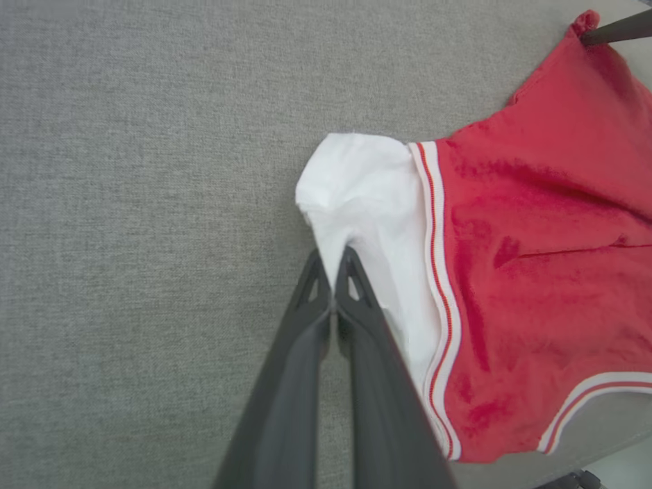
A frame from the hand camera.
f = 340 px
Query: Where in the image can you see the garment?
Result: (571, 240)
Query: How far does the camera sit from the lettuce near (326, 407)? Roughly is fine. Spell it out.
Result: Not visible
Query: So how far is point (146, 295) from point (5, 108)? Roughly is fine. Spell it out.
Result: Four inches
